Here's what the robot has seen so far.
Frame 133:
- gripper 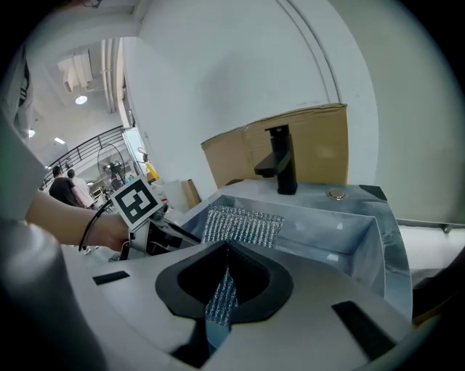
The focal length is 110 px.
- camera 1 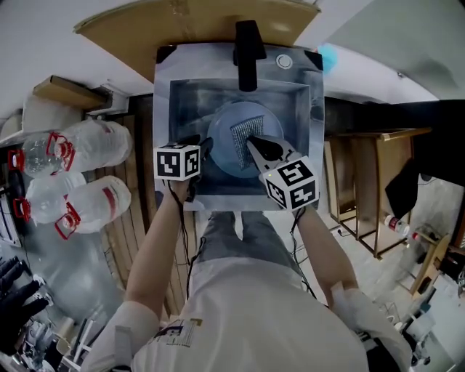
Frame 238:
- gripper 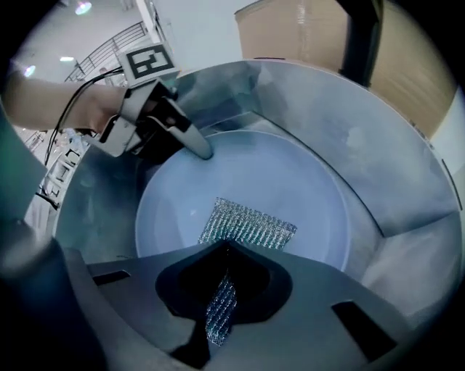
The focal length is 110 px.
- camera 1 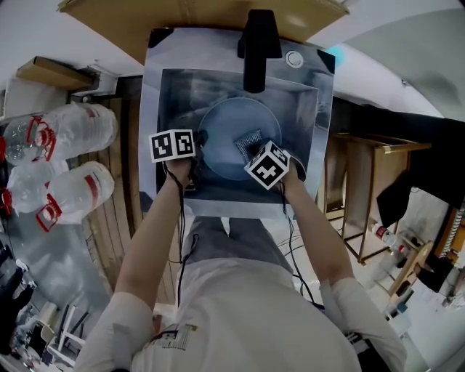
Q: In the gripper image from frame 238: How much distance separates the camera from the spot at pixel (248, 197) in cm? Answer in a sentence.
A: I'd say 14.8 cm.
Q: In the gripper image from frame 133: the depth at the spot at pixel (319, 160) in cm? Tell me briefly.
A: Maybe 25.0 cm.
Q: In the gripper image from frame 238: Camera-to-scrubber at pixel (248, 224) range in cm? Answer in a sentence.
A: It's roughly 11.8 cm from the lens.
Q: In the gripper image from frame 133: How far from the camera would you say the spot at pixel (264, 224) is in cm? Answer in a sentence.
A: Its depth is about 11.4 cm.
